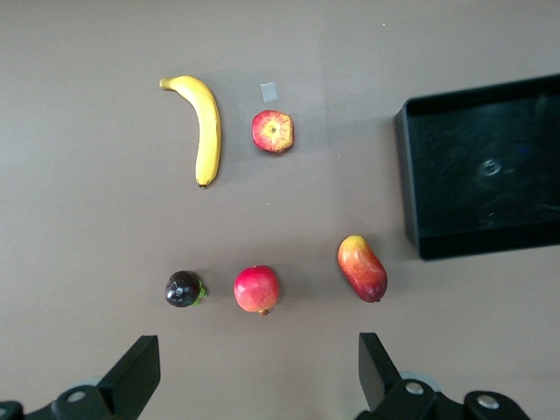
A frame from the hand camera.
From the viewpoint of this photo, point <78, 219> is 61 centimeters away.
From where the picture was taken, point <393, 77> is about 56 centimeters away.
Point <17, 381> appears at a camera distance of 67 centimeters.
